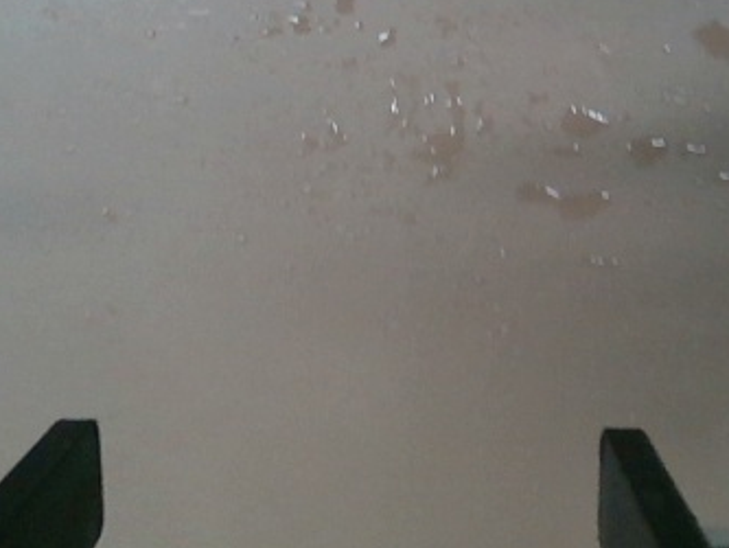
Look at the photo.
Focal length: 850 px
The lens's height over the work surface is 48.7 centimetres.
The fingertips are 34.3 centimetres off the work surface.
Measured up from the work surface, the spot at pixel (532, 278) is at 0.0 centimetres.
